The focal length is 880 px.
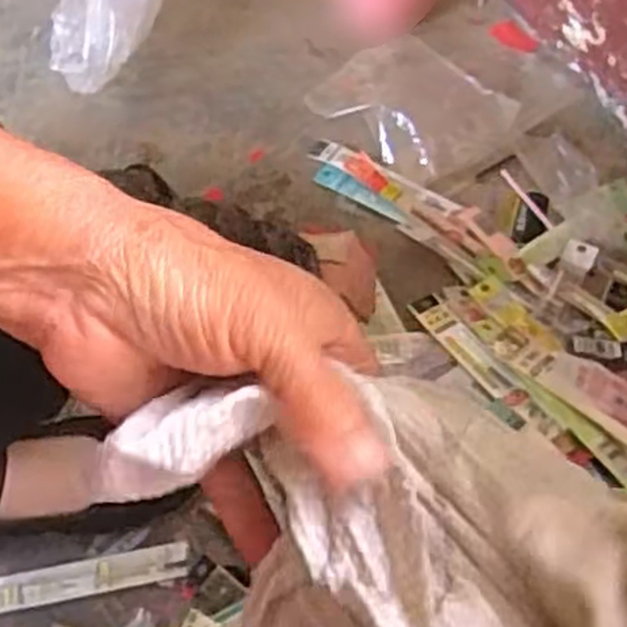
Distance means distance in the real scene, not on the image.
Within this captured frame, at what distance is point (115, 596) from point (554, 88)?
61.8cm

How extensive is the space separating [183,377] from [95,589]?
41.8 cm

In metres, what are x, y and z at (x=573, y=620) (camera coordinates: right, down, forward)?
(0.071, 0.083, 0.243)

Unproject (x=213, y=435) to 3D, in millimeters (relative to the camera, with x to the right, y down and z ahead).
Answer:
(-27, 33, 242)

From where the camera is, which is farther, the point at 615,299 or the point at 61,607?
the point at 615,299

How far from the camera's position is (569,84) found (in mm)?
869

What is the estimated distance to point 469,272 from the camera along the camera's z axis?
0.734 meters

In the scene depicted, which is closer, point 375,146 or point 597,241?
point 597,241

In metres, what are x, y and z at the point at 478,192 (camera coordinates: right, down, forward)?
(0.155, -0.113, 0.818)

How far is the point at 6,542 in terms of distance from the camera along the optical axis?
650 mm

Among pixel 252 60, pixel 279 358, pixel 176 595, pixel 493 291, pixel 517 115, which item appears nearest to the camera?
pixel 279 358

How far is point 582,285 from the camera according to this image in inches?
28.98

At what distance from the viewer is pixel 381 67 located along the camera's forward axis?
3.013 feet

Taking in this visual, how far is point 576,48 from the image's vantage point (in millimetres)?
856

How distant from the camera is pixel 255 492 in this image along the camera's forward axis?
0.286 m

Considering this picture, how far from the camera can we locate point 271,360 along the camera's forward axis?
0.235 meters

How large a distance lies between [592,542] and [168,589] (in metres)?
0.446

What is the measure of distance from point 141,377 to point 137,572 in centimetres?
41.0

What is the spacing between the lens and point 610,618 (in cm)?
22.4

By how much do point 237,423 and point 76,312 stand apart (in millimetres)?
55

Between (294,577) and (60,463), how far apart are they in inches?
15.88

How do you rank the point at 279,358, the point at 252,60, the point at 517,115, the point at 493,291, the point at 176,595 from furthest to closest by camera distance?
the point at 252,60 → the point at 517,115 → the point at 493,291 → the point at 176,595 → the point at 279,358

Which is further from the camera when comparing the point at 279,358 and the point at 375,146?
the point at 375,146
